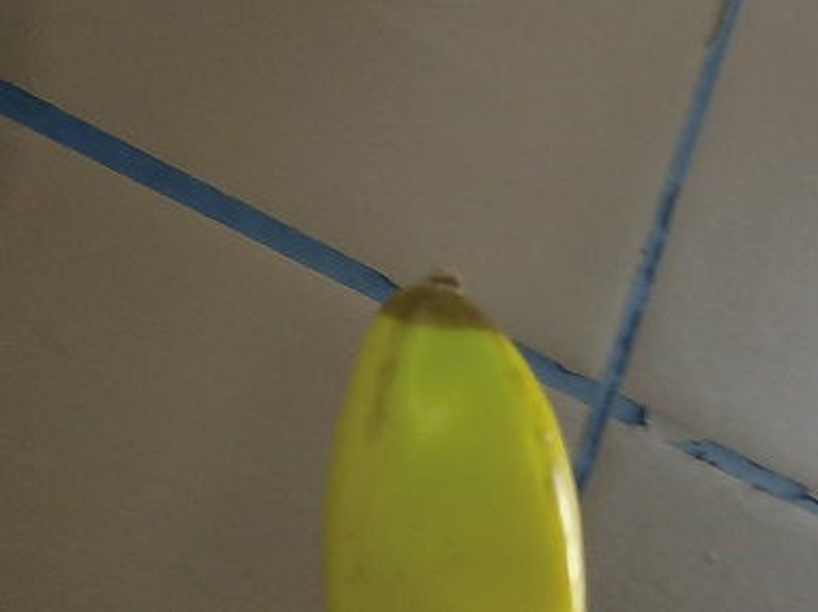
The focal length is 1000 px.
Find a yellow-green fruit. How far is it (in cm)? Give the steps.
Location: (451, 510)
Edge pixels: (331, 478), (572, 478)
Size in the image = 572 - 331 = 241 px
True size: about 3.2 cm
Depth = focal length * true size / size in the image = 1000 * 3.2 / 241 = 13.3 cm
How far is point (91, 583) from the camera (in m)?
0.32
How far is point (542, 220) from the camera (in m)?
0.40
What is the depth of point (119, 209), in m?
0.33
